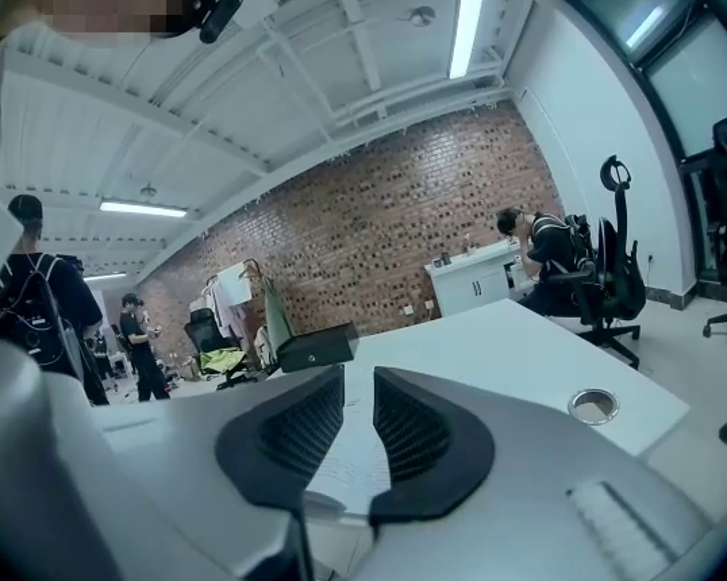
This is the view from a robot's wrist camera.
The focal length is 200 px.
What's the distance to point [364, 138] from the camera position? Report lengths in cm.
I'd estimate 196.6 centimeters.
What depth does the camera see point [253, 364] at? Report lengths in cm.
266.2 centimeters or so.
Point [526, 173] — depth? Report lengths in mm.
About 1675 millimeters.
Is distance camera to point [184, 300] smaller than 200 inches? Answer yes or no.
Yes
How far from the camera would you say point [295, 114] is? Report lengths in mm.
It's about 1662 millimeters away.
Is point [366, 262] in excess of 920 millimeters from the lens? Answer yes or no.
Yes
